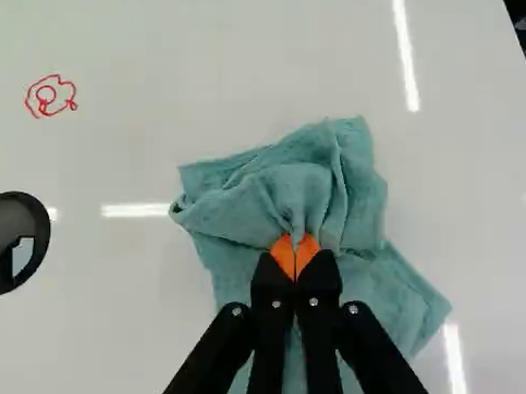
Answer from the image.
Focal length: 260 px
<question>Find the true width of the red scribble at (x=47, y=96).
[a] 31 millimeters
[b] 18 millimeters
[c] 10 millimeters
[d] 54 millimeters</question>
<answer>[d]</answer>
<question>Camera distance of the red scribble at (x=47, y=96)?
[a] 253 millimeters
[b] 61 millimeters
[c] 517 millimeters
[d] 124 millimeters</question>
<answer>[a]</answer>
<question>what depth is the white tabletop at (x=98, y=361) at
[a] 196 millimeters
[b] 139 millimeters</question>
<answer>[a]</answer>
